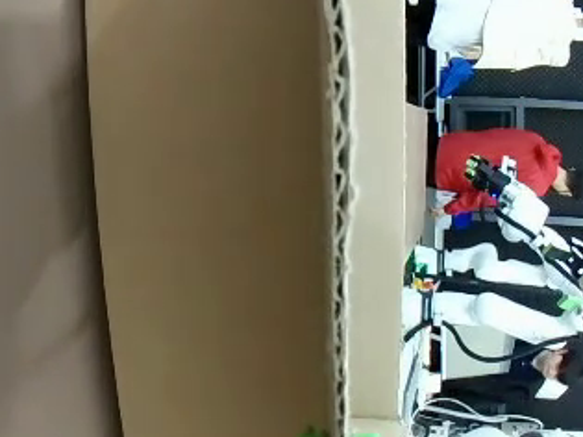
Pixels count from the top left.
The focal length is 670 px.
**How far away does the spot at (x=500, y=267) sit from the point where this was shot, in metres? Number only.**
3.051

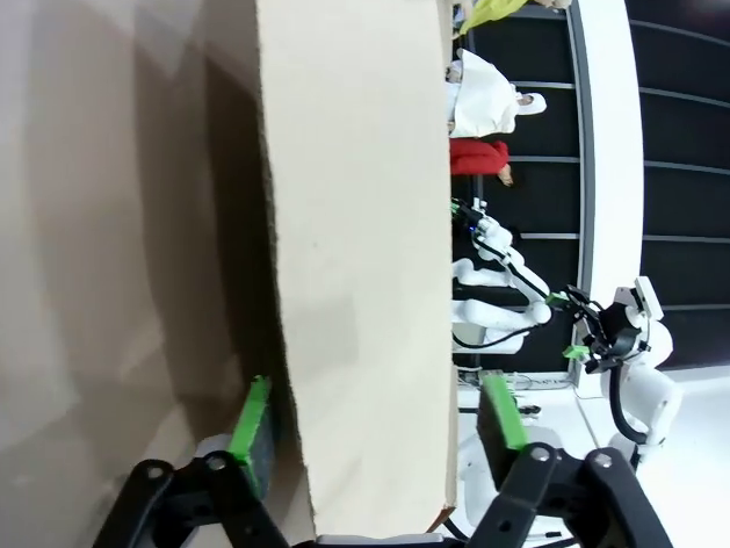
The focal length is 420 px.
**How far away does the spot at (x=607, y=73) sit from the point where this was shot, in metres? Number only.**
3.654

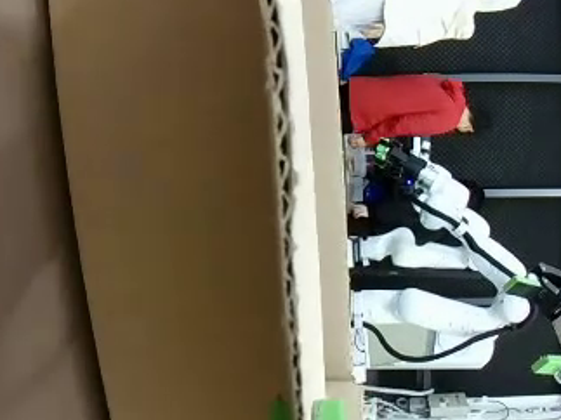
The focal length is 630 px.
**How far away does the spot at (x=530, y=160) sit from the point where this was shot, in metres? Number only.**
4.423

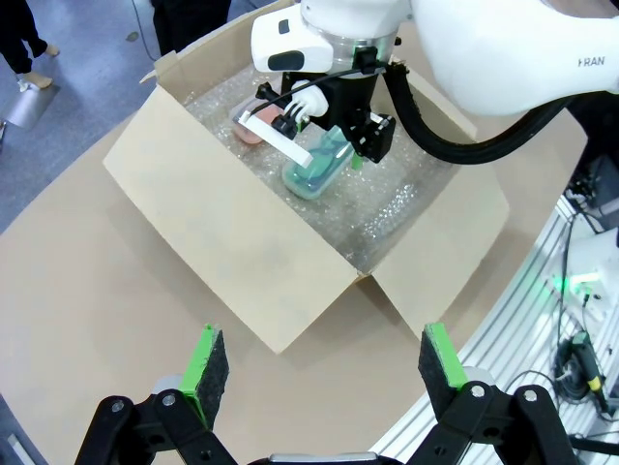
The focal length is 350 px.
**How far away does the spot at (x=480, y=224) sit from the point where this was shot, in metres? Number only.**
0.427

